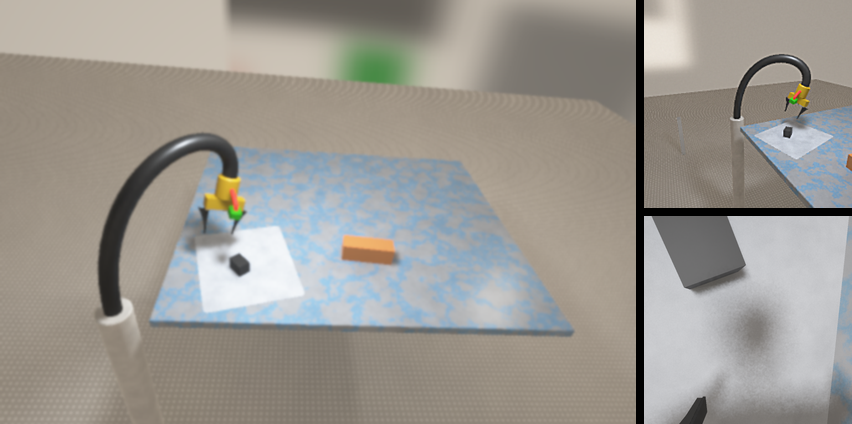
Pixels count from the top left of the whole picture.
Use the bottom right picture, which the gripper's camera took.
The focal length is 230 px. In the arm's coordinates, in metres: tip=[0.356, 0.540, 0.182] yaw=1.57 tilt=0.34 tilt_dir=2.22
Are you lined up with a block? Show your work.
Block: at (700, 247)
Spot straight below the gripper: (758, 356)
Offset right in the image ~ -0.040 m
Offset up in the image ~ 0.075 m
Image right, in the arm's axes = (cos(yaw), sin(yaw)) = (cos(1.57), sin(1.57)) = (0.001, 1.000)
Image up, in the arm's axes = (-sin(yaw), cos(yaw)) = (-1.000, 0.001)
Move = offset right * image right + offset up * image up = -0.040 * (0.001, 1.000) + 0.075 * (-1.000, 0.001) = (-0.075, -0.040) m
Target = tip + move = (0.356, 0.540) + (-0.075, -0.040) = (0.281, 0.500) m
Length of the move = sqrt((-0.075)**2 + (-0.040)**2) = 0.085 m
Lined up (within 0.02 m)? 0.085 >= 0.02, so no
